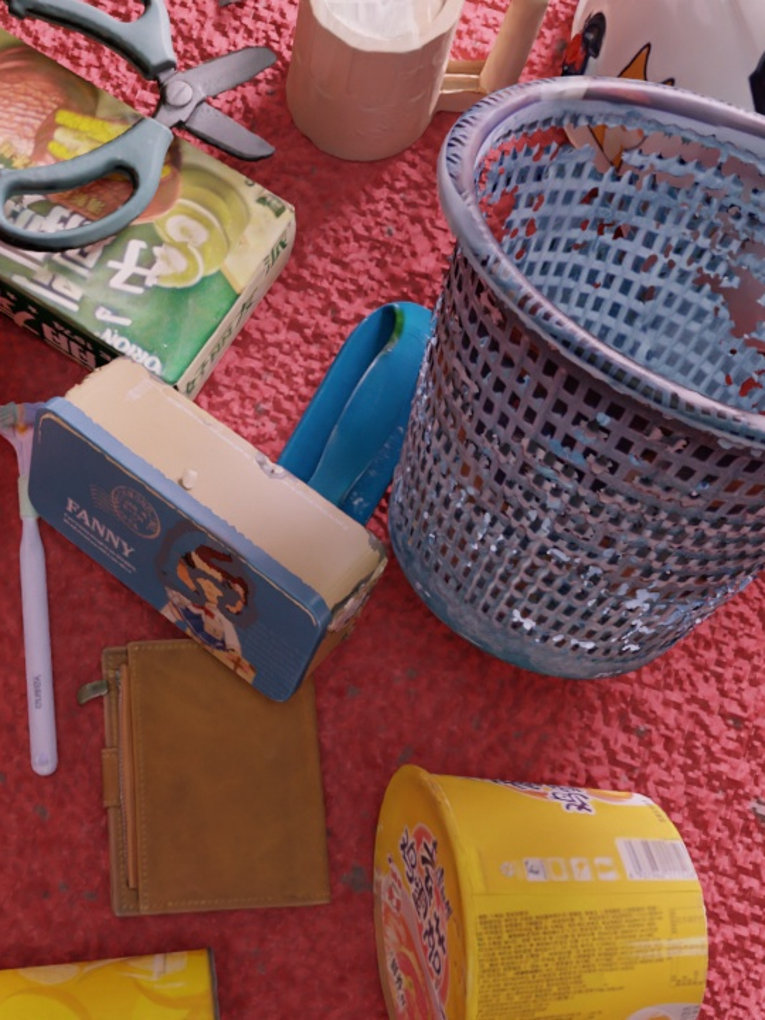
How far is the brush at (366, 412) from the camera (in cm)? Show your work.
Edges: (428, 308), (321, 495)
Physical span across the line of sight ≈ 10.7 cm
Apparent span = √((428 − 321)² + (495 − 308)²) = 215 px
Focal length ≈ 1300 px
Distance from the camera = focal length × physical span / apparent span = 1300 × 10.7 / 215 = 64.7 cm
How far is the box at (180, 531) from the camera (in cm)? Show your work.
Edges: (22, 405), (334, 644)
Physical span across the line of sight ≈ 18.6 cm
Apparent span = √((334 − 22)² + (644 − 405)²) = 393 px
Distance from the camera = focal length × physical span / apparent span = 1300 × 18.6 / 393 = 61.5 cm
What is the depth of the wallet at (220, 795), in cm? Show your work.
Edges: (192, 640), (192, 912)
Physical span across the line of sight ≈ 13.2 cm
Apparent span = 912 − 640 = 272 px
Distance from the camera = focal length × physical span / apparent span = 1300 × 13.2 / 272 = 63.1 cm
